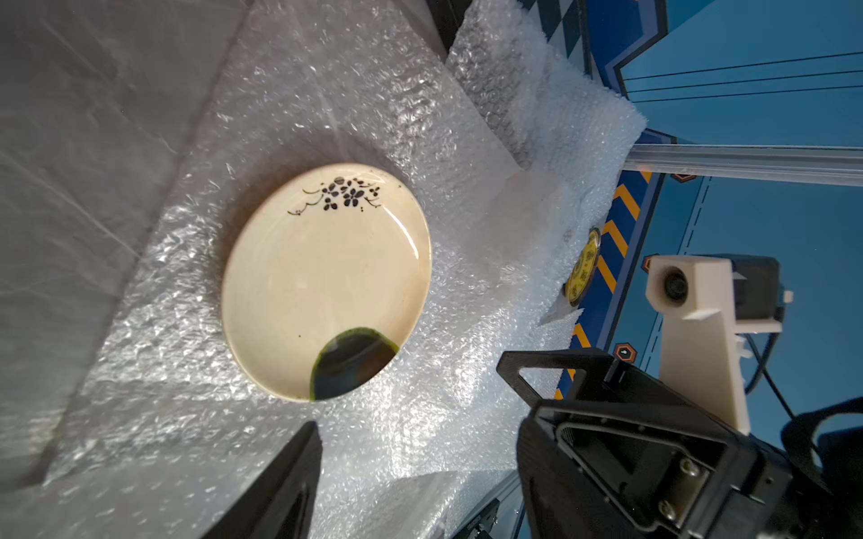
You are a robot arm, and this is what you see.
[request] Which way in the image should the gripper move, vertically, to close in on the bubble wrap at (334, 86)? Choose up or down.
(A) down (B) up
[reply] (B)
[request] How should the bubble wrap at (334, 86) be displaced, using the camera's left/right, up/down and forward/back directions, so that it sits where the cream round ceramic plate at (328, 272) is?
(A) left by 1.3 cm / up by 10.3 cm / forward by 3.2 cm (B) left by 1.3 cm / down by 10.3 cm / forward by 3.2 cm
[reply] (B)
